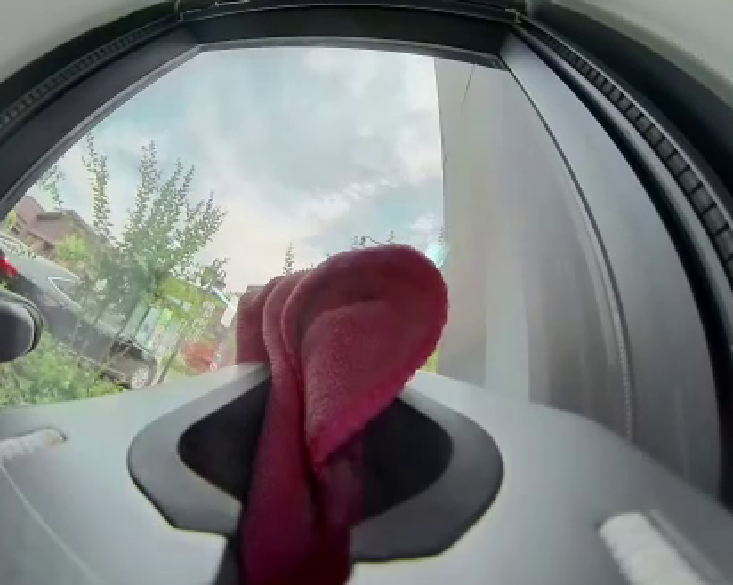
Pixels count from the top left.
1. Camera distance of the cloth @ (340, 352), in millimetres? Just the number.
80
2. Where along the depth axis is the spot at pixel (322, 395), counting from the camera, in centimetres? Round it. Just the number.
8
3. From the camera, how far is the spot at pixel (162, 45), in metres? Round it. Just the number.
0.28
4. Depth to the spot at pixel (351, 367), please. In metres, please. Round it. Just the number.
0.08
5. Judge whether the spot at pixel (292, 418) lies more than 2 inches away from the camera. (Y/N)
Y
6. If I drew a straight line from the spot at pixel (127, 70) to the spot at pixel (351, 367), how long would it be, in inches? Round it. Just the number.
23
